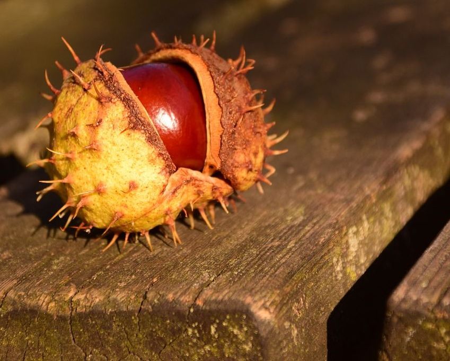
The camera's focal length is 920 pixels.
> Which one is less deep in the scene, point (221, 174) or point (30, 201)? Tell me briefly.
Point (221, 174) is nearer.
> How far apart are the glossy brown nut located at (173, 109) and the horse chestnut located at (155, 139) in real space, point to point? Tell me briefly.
About 1.0cm apart.
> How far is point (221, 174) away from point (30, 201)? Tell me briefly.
The distance is about 6.9cm.
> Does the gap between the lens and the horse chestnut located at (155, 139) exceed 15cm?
Yep.
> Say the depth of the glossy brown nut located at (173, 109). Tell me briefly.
Somewhere near 22.0cm.
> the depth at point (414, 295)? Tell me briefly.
The depth is 18.9cm.
